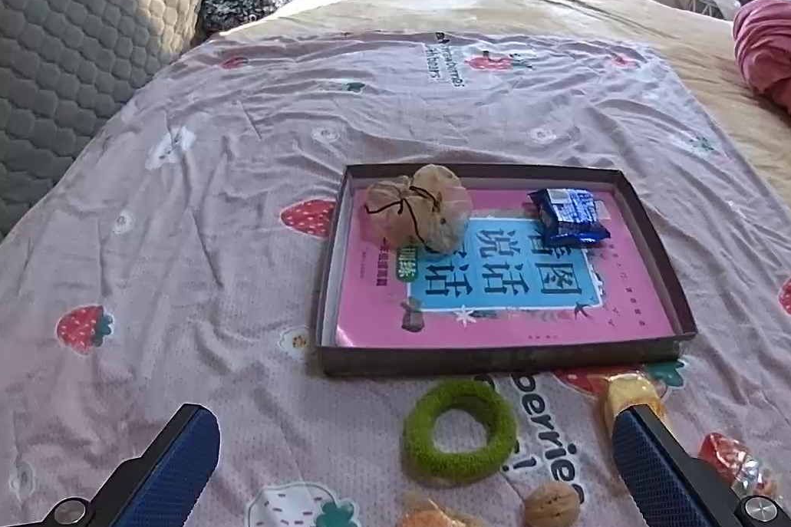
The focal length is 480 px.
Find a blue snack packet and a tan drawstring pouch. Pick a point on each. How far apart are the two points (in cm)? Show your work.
Blue snack packet: pixel (570, 215), depth ~ 43.8 cm
Tan drawstring pouch: pixel (420, 207), depth ~ 42.1 cm
Difference across the image ~ 14.4 cm
Depth difference = 43.8 - 42.1 = 1.7 cm
Distance = sqrt(difference across the image**2 + depth difference**2) = sqrt(14.4**2 + 1.7**2) = 14.5 cm
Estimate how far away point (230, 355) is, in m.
0.35
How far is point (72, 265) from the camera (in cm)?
40.4
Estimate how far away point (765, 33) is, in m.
0.68
